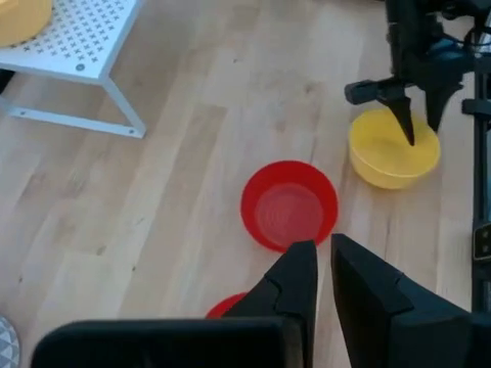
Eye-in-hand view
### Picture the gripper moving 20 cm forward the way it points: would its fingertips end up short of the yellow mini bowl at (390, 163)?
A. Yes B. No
A.

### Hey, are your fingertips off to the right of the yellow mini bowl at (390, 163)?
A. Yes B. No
B.

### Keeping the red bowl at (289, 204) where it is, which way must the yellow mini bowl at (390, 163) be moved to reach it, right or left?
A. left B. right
A.

